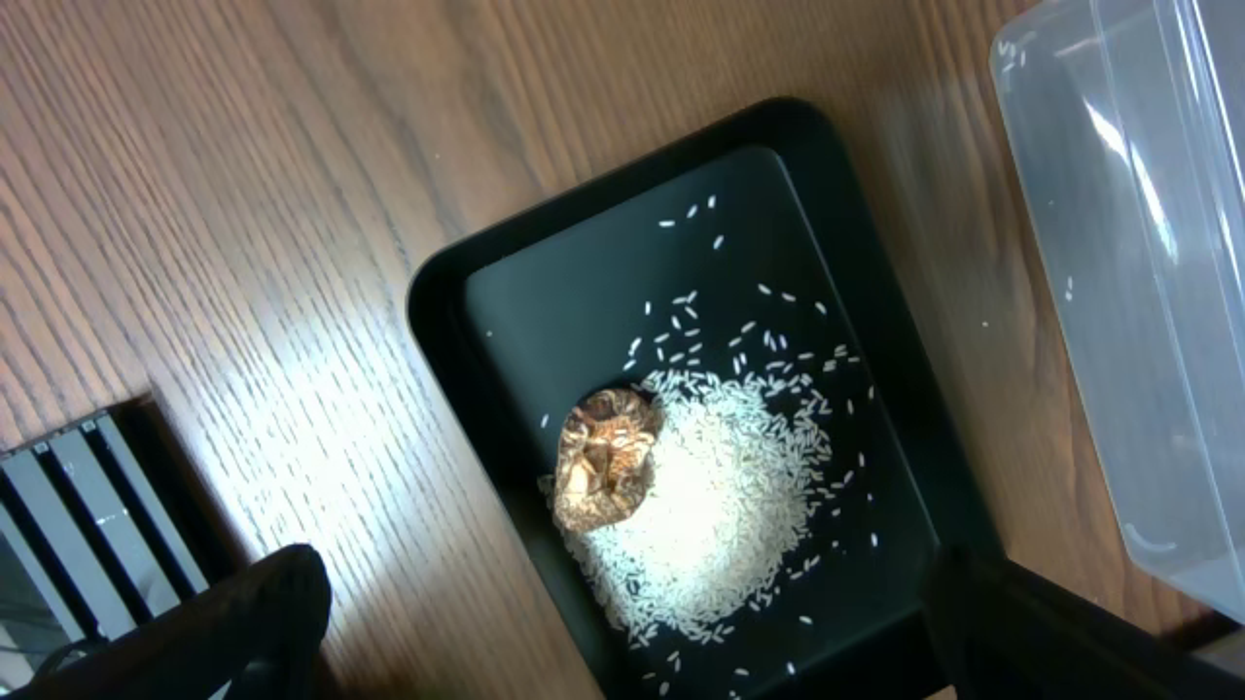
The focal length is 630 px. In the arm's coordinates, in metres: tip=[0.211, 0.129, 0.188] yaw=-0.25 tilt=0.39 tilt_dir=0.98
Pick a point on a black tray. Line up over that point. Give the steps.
Black tray: at (450, 312)
Spot straight below the gripper: (564, 384)
Gap right in the image: about -0.050 m
Gap up in the image: about 0.034 m
Image right, in the arm's axes = (cos(yaw), sin(yaw)) = (cos(-0.25), sin(-0.25)) = (0.969, -0.247)
Image up, in the arm's axes = (-sin(yaw), cos(yaw)) = (0.247, 0.969)
Move = gap right * image right + gap up * image up = -0.050 * (0.969, -0.247) + 0.034 * (0.247, 0.969) = (-0.040, 0.045) m
Goal = tip + move = (0.211, 0.129) + (-0.040, 0.045) = (0.171, 0.174) m
Distance to move = sqrt((-0.040)^2 + 0.045^2) = 0.060 m
Lined up to begin with (within 0.02 m)? 0.060 >= 0.02, so no
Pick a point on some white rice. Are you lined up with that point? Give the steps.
White rice: at (730, 487)
Spot straight below the gripper: (564, 384)
Gap right in the image: about 0.080 m
Gap up in the image: about -0.049 m
Image right, in the arm's axes = (cos(yaw), sin(yaw)) = (cos(-0.25), sin(-0.25)) = (0.969, -0.247)
Image up, in the arm's axes = (-sin(yaw), cos(yaw)) = (0.247, 0.969)
Move = gap right * image right + gap up * image up = 0.080 * (0.969, -0.247) + (-0.049) * (0.247, 0.969) = (0.065, -0.067) m
Goal = tip + move = (0.211, 0.129) + (0.065, -0.067) = (0.276, 0.062) m
Distance to move = sqrt(0.065^2 + (-0.067)^2) = 0.093 m
Lined up (within 0.02 m)? 0.093 >= 0.02, so no
